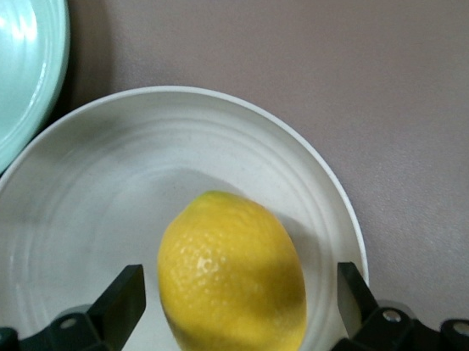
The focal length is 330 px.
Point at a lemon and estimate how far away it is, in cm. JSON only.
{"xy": [231, 281], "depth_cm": 12.1}
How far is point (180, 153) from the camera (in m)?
0.182
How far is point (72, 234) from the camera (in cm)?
18.0
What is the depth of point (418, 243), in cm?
18.5
